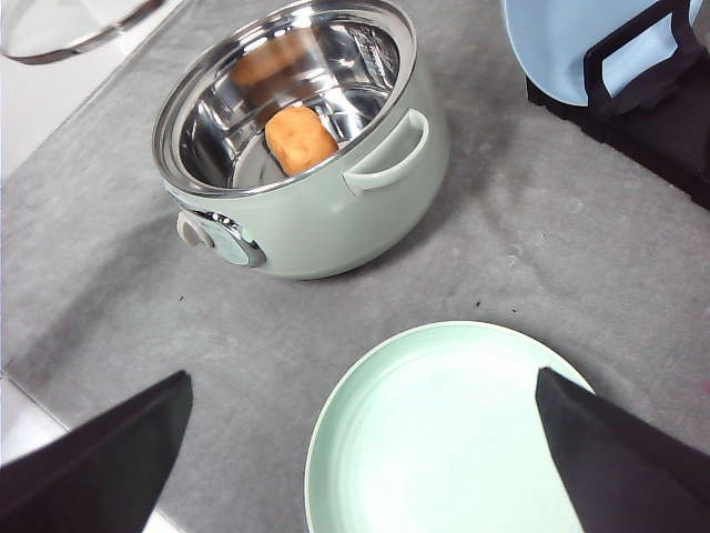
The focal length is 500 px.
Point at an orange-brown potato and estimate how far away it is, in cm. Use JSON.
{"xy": [300, 141], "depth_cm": 43.0}
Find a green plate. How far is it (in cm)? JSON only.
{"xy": [429, 444], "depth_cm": 34.4}
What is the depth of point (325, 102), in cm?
50.4
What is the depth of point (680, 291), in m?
0.351
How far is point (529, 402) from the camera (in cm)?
33.5
